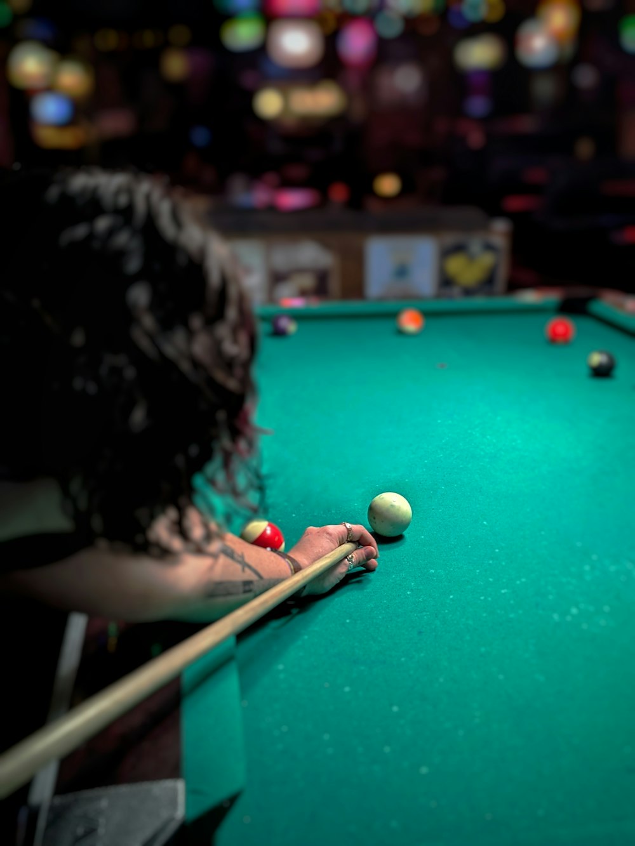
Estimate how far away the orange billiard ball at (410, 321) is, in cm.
300.6
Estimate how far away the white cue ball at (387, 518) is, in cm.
133.2
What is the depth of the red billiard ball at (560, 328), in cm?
277.3
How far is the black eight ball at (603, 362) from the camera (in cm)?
230.5
